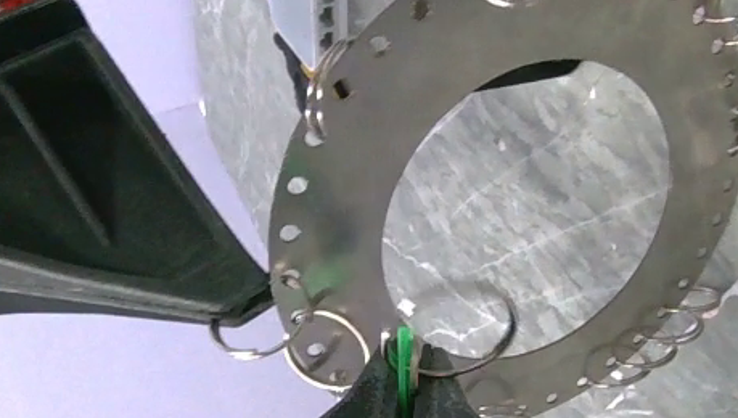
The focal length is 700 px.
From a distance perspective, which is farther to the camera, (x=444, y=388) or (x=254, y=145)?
(x=254, y=145)

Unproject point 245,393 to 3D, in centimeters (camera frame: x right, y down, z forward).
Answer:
(-12.8, 19.4, 73.2)

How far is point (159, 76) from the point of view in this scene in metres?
0.904

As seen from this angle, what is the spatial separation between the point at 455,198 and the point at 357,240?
21.3 centimetres

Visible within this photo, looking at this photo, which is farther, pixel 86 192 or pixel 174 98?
pixel 174 98

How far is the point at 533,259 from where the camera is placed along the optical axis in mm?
316

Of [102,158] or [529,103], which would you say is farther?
[529,103]

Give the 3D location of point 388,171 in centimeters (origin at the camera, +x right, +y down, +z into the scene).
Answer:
(0.5, -0.8, 15.7)

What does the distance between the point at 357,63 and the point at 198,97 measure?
84.8 centimetres

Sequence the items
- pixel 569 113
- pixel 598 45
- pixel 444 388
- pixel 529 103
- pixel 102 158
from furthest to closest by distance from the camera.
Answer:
pixel 529 103, pixel 569 113, pixel 102 158, pixel 598 45, pixel 444 388

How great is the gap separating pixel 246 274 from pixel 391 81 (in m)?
0.053

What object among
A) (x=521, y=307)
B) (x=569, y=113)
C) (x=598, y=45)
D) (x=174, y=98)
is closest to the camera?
(x=598, y=45)

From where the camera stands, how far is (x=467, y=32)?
148 mm

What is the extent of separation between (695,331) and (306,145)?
0.160 meters

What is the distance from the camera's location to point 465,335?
40.8 cm

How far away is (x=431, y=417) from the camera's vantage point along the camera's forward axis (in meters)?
0.098

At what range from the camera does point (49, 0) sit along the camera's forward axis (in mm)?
178

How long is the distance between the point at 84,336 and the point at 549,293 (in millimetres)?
585

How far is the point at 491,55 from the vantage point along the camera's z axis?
0.152 m

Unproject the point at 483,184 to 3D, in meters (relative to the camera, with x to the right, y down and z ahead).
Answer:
(0.056, -0.012, 0.337)

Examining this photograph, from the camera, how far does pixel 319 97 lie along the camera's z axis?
14.6 centimetres

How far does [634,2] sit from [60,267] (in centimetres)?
13.9

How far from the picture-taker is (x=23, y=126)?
0.178 m
